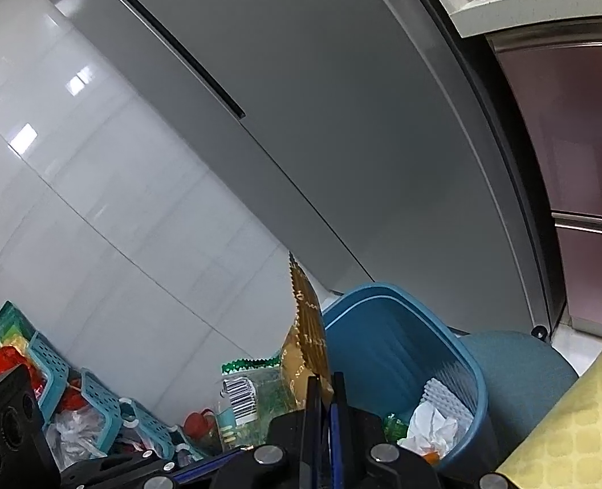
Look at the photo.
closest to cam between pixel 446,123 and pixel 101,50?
Pixel 446,123.
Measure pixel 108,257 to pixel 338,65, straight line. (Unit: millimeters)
Around 946 mm.
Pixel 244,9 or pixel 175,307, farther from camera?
Pixel 175,307.
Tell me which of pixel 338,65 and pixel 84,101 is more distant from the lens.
Pixel 84,101.
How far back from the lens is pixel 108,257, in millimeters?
Around 1048 mm.
